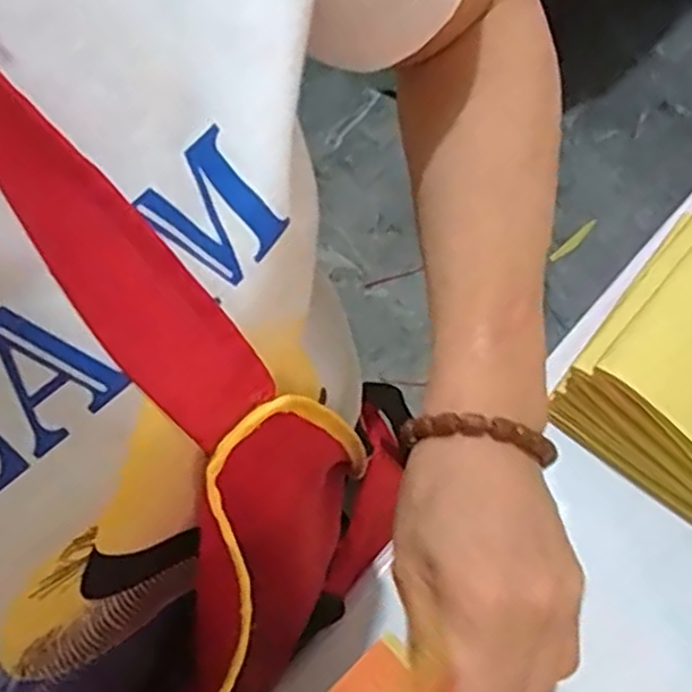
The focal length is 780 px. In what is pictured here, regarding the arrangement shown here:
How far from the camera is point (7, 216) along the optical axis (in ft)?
0.543

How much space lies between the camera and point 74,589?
191 mm

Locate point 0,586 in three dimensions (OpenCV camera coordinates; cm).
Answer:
(-7.7, 5.4, 17.5)

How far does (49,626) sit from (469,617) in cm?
12.0

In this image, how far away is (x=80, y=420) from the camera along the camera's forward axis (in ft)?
0.567

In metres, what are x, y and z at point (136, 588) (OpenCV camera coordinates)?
(-0.057, 0.068, 0.214)

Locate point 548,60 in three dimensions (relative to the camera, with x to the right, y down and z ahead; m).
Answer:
(0.086, -0.119, 0.340)

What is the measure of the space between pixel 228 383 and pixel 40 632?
7.7 centimetres

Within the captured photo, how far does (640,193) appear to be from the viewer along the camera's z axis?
5.146 ft

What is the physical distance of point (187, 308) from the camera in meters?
0.175

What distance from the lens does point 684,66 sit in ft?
5.669

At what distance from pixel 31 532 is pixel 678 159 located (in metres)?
1.650

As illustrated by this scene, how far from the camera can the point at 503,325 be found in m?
0.302

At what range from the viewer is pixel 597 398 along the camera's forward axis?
15.60 inches

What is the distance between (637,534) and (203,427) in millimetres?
318

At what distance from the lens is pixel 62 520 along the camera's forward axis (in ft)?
0.584

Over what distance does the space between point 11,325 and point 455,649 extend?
15.9 centimetres

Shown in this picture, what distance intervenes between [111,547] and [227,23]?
128mm
